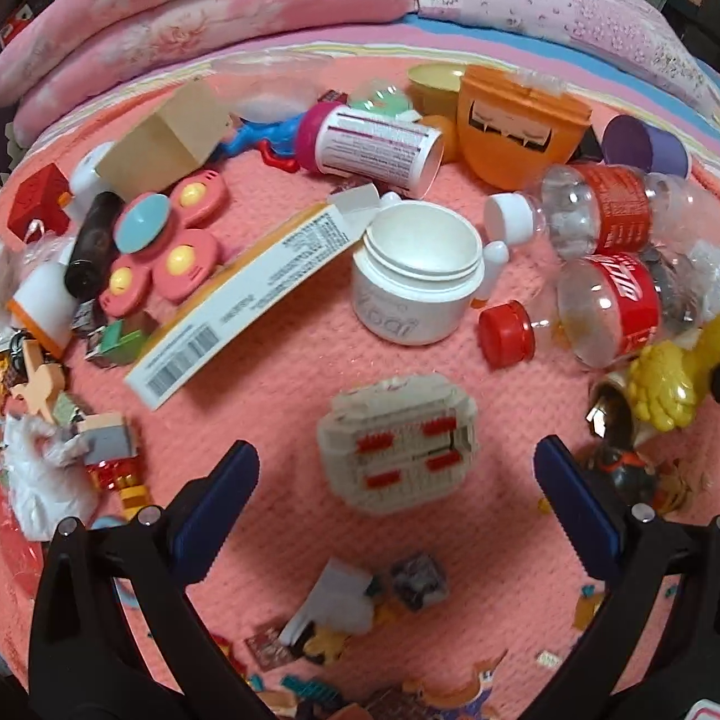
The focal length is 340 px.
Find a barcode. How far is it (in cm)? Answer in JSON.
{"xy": [206, 338], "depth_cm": 12.0}
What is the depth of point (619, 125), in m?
0.226
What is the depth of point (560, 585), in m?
0.145
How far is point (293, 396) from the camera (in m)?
0.167
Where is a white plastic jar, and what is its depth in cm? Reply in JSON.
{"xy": [418, 266], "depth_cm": 14.1}
